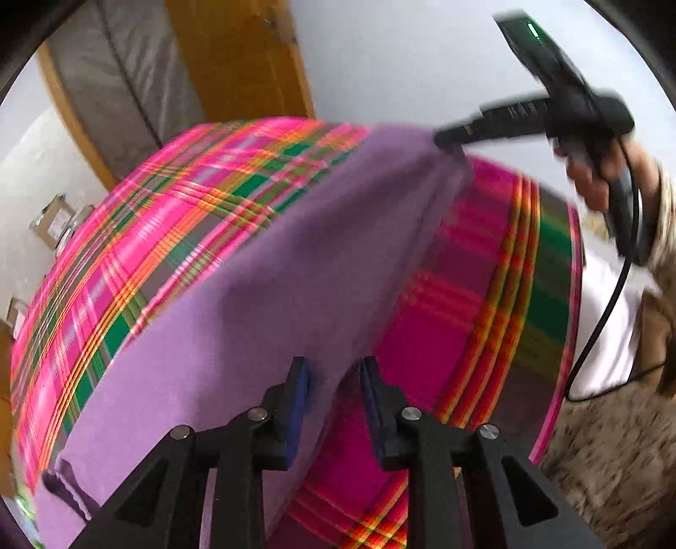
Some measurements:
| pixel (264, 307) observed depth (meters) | 0.15 |
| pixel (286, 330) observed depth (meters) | 0.14 |
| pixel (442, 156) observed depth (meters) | 0.19 |
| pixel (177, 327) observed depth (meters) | 0.15 |
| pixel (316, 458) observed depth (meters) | 0.11 |
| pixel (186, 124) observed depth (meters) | 1.25 |
